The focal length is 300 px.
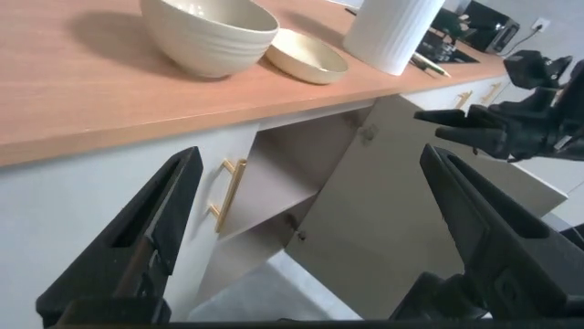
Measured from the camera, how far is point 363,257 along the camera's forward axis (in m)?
0.825

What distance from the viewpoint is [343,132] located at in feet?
2.440

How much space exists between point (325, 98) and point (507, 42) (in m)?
1.865

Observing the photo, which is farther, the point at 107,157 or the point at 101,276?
the point at 107,157

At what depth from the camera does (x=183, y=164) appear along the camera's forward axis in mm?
107

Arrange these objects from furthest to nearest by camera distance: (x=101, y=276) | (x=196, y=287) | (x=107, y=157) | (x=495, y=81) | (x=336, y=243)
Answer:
(x=495, y=81) > (x=336, y=243) > (x=196, y=287) > (x=107, y=157) > (x=101, y=276)

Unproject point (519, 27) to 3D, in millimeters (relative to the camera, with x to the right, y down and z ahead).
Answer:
(1375, -845, 1776)

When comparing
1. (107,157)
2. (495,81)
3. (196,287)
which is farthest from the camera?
(495,81)

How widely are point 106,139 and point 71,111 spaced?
0.028m

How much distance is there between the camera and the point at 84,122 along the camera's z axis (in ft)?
0.639

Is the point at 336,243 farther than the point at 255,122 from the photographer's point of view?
Yes

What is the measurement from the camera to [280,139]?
899 millimetres

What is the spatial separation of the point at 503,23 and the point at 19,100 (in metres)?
1.998

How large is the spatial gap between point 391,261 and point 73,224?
0.721 m

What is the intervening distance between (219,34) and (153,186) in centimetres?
20.1

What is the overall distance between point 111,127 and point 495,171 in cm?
66.9

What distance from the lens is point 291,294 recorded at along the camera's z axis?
3.331 ft

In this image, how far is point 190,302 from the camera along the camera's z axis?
667 millimetres

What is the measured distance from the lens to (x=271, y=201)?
74.2 cm

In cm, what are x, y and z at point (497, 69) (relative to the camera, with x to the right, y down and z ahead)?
(96.5, -45.9, 138.0)

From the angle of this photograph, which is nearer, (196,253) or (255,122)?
(255,122)

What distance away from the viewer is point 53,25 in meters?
0.283

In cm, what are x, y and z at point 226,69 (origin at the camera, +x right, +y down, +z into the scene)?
(-6.6, -10.0, 30.2)
